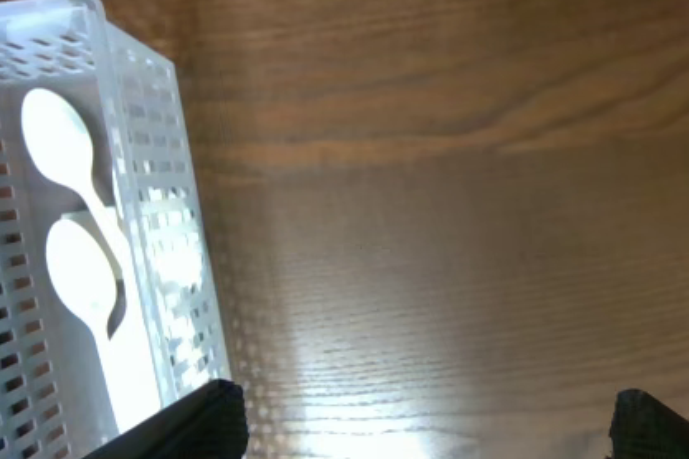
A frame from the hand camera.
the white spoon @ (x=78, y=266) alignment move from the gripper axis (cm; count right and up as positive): (-20.5, -7.8)
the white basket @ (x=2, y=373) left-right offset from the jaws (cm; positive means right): -23.3
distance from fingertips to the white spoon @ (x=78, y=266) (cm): 29.9
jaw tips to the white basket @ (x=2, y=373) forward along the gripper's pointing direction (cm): 15.9
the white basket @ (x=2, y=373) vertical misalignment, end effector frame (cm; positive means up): -12.2
